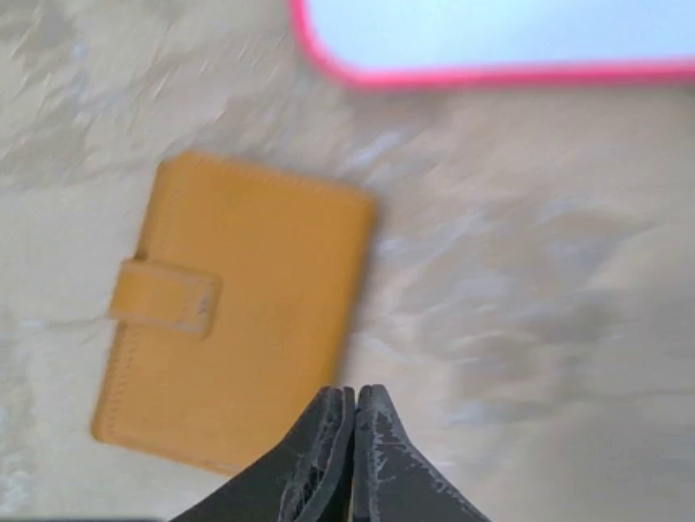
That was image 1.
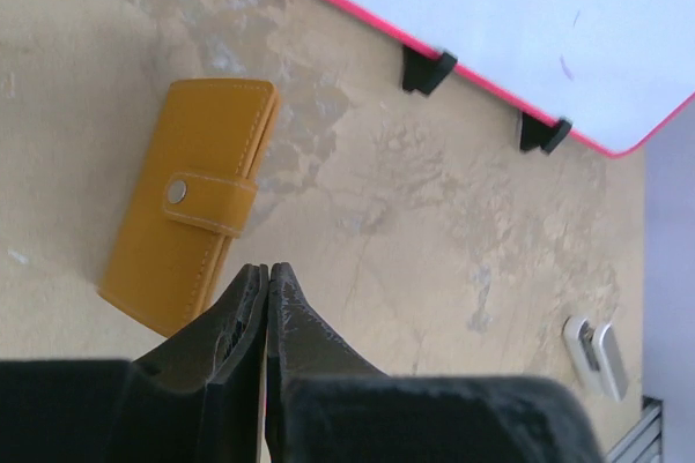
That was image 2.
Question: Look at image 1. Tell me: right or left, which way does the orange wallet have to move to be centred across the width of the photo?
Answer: right

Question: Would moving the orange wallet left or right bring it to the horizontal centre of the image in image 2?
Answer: right

